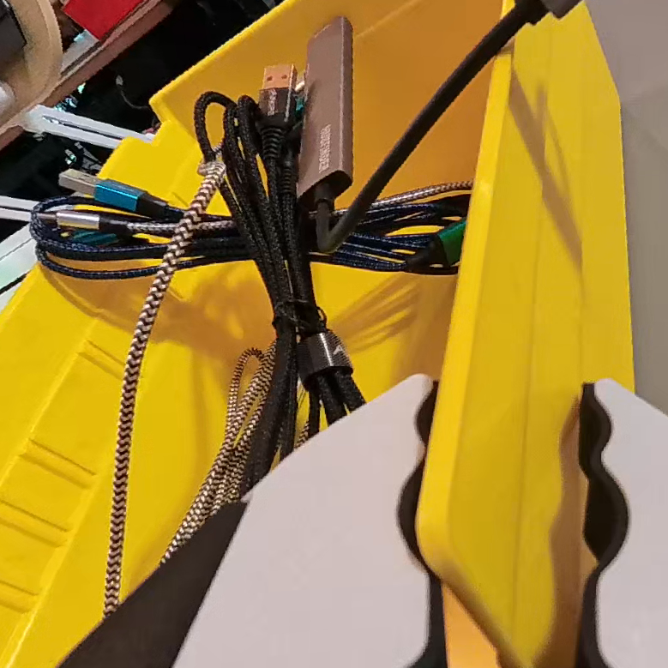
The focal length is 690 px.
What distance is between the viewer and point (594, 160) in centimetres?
21.4

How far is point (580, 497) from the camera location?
124mm

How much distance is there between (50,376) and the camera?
28.7 cm

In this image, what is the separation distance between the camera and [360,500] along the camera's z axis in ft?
0.313

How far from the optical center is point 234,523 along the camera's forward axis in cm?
9.5

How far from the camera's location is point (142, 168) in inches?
13.90

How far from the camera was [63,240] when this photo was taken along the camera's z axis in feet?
0.983

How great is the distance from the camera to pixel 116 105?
230.4 centimetres

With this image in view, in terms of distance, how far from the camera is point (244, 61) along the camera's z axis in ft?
1.155
